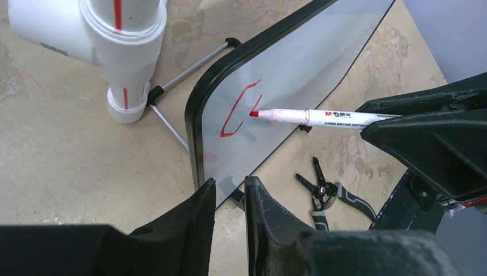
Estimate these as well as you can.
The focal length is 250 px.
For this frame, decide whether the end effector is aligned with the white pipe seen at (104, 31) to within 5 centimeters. no
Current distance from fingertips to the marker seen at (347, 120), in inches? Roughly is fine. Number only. 3
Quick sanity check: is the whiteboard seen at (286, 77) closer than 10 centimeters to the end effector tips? yes
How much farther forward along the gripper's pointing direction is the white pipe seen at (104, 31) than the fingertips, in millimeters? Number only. 15
